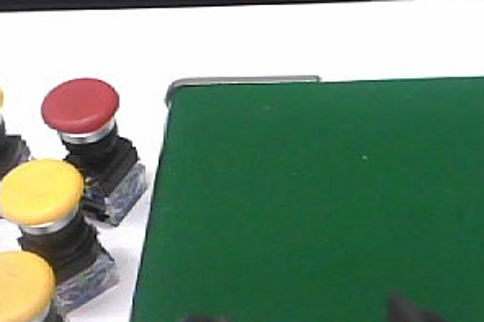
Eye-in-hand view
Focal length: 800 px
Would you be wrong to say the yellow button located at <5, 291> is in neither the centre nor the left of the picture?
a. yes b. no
a.
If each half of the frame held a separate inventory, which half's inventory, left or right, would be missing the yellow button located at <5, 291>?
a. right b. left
a.
